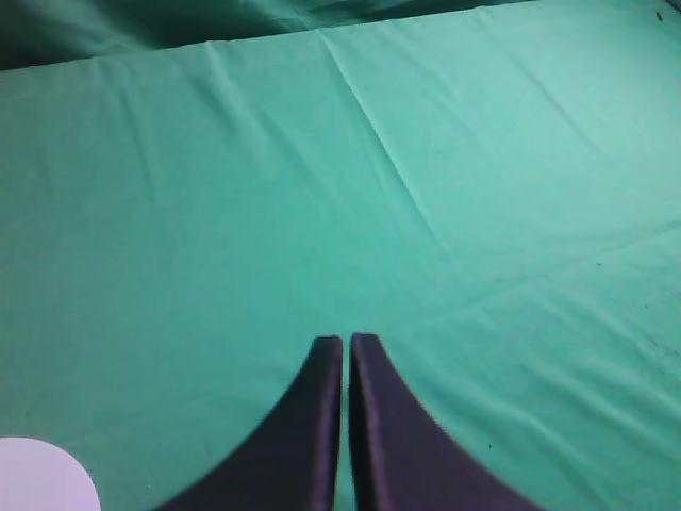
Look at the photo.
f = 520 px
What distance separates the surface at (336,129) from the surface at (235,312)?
22.2 centimeters.
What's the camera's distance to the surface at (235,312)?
40.6 centimeters.
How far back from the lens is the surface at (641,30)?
72.8 centimeters.
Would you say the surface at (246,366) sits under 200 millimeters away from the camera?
No.
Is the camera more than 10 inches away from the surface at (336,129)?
Yes.
